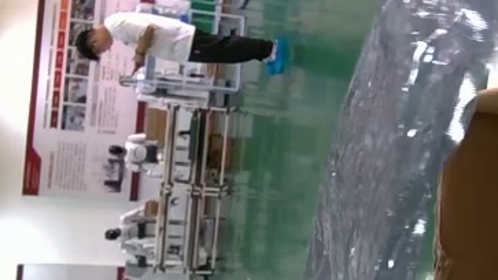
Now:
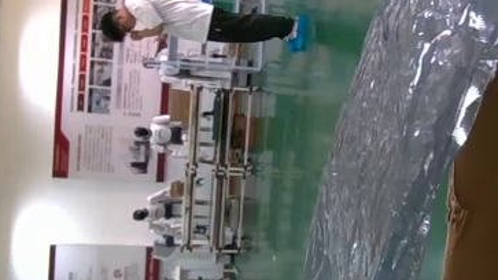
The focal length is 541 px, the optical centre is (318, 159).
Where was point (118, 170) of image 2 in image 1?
[91, 189]
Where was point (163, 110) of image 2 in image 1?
[139, 129]
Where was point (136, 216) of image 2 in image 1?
[108, 235]
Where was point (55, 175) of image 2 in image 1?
[25, 192]
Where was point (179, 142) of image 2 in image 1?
[154, 161]
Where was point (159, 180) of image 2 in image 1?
[133, 199]
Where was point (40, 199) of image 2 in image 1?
[9, 217]
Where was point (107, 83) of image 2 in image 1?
[82, 100]
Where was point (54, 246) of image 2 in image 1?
[21, 265]
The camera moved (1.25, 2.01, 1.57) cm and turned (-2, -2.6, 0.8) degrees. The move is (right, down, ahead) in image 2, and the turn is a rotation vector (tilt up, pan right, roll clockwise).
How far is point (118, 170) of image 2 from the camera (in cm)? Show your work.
Match in image 1: (91, 189)
Lens distortion: small
With the camera's turn undone = (91, 189) rotated by (2, 2.6, -0.8) degrees = (120, 173)
Disparity in y = 173 - 170 = 3 px, too small to triangulate
Depth: about 622.2 cm
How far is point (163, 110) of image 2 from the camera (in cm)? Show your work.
Match in image 1: (139, 129)
Lens distortion: small
With the camera's turn undone = (139, 129) rotated by (2, 2.6, -0.8) degrees = (165, 113)
Disparity in y = 113 - 110 = 3 px, too small to triangulate
Depth: about 621.2 cm
